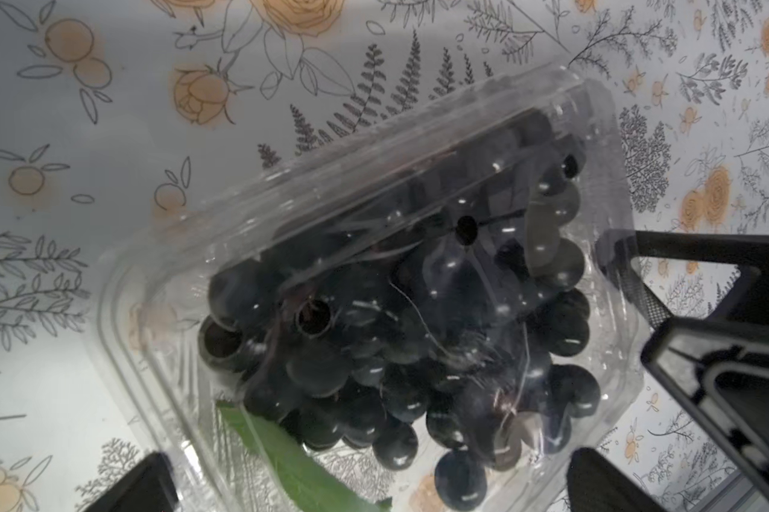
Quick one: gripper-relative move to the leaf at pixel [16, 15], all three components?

Left: 0.101 m, up: 0.089 m, forward: 0.070 m.

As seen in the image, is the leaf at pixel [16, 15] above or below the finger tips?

Above.

